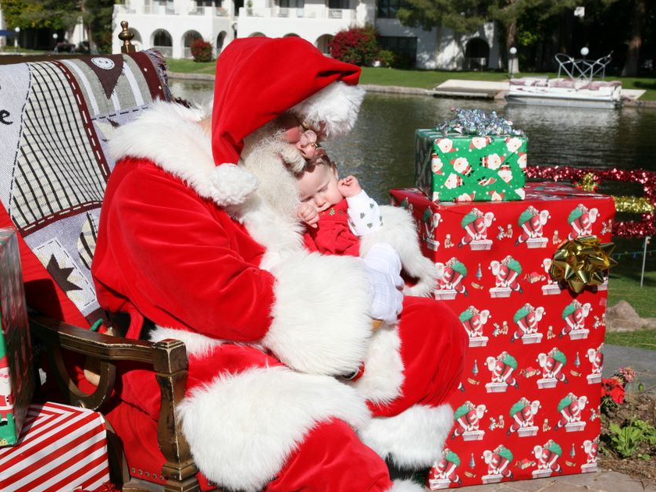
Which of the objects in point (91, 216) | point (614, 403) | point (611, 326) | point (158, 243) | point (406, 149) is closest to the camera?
point (158, 243)

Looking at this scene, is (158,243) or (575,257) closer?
(158,243)

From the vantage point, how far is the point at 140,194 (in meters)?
2.15

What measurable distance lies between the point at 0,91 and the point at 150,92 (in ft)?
2.25

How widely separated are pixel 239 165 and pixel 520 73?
3373cm

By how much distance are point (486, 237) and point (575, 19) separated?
135 feet

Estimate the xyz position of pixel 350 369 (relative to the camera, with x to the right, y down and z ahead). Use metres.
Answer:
(0.06, 0.34, 2.24)

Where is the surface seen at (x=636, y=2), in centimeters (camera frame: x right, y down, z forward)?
(1249, -984, 3306)

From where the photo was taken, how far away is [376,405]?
2.44 metres

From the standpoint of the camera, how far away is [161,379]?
206 cm

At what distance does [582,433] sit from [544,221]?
861mm

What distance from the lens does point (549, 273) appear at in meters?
2.96

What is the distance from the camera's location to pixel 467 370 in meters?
2.96

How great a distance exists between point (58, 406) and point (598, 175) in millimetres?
3407

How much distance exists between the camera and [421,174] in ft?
9.88

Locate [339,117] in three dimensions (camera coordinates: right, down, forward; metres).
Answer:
(0.03, -0.38, 2.39)

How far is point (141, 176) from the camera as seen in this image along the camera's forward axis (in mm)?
2171

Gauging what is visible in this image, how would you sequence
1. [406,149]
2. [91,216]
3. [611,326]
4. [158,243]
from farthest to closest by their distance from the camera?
[406,149] → [611,326] → [91,216] → [158,243]

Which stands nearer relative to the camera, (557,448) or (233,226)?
(233,226)

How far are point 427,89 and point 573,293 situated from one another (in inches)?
1077

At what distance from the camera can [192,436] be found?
2088 millimetres

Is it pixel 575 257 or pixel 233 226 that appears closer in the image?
pixel 233 226

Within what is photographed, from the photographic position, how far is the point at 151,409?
7.14 feet
